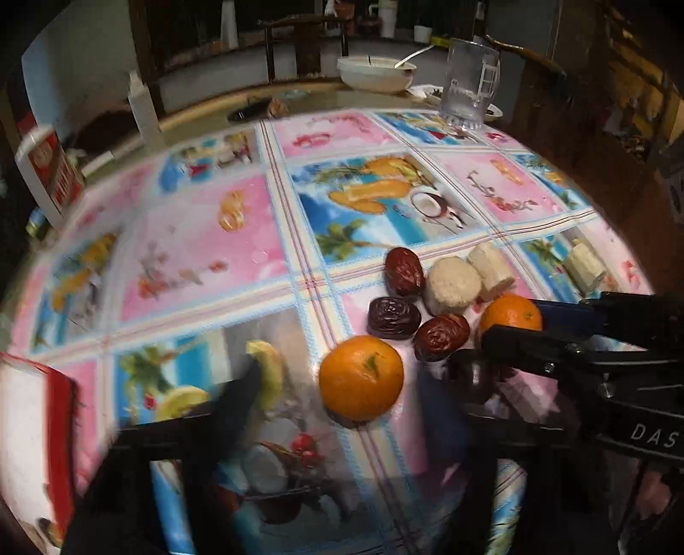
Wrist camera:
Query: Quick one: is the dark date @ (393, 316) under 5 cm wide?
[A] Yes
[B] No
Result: A
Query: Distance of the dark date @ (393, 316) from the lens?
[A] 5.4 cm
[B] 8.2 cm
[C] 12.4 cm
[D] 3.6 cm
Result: C
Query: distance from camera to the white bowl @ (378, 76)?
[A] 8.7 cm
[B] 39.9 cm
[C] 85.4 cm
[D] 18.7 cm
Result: B
